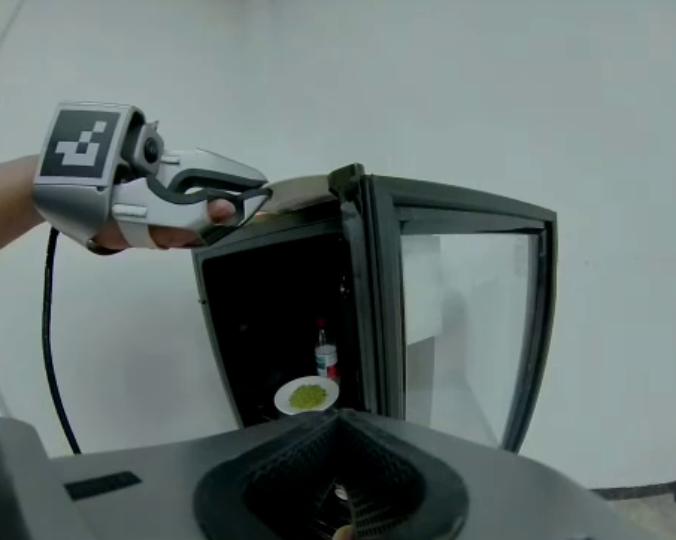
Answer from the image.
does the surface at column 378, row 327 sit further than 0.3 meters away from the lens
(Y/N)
N

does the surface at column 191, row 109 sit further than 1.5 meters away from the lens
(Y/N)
N

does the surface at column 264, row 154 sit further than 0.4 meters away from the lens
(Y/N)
Y

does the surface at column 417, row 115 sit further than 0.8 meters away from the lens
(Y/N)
N

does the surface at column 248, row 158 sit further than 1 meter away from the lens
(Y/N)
N

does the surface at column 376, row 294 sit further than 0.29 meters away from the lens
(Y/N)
N

